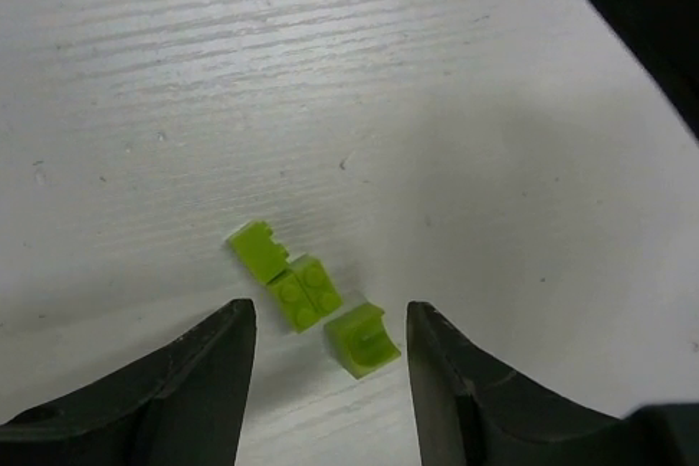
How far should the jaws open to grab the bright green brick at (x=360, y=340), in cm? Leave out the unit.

1.6

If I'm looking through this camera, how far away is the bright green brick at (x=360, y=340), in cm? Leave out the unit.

16.7

